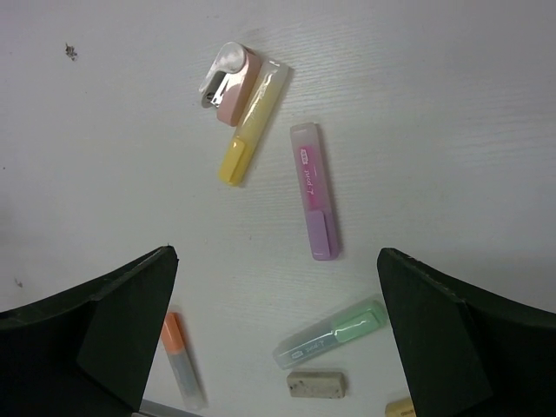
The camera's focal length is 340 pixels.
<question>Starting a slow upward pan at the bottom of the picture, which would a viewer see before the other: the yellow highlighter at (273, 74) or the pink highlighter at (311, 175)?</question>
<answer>The pink highlighter.</answer>
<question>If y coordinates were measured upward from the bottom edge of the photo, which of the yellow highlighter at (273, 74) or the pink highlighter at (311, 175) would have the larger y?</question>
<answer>The yellow highlighter.</answer>
